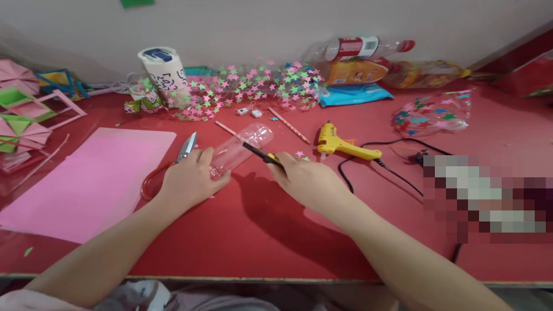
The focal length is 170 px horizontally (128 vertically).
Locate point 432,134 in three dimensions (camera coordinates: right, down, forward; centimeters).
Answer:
(33.2, -6.7, 50.1)

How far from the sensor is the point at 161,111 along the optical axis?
1.353 ft

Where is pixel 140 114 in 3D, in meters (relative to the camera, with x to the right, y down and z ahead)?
(-0.373, -0.149, 0.397)

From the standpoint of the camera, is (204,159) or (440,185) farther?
(440,185)

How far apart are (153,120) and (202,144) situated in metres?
0.184

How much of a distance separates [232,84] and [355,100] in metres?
0.347

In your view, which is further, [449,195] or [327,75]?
[327,75]

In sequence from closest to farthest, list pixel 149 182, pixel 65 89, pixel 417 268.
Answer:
pixel 417 268
pixel 149 182
pixel 65 89

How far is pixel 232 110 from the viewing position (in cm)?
46.0

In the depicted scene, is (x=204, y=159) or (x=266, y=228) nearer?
(x=204, y=159)

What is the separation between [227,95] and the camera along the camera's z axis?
0.491m

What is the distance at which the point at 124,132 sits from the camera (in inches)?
13.99

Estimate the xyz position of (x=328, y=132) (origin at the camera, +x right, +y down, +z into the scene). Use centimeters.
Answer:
(10.5, -6.6, 42.2)

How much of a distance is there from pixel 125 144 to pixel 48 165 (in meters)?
0.167

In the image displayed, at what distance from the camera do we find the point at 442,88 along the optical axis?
642 mm

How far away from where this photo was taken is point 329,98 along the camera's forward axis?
20.68 inches

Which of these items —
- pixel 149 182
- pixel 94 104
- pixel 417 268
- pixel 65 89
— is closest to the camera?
pixel 417 268

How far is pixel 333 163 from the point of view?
391mm

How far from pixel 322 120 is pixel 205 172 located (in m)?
0.352

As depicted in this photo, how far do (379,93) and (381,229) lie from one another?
492mm

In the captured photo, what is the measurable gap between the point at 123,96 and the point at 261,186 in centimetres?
57.0

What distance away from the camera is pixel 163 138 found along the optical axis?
0.364 m

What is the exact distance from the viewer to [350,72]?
505mm
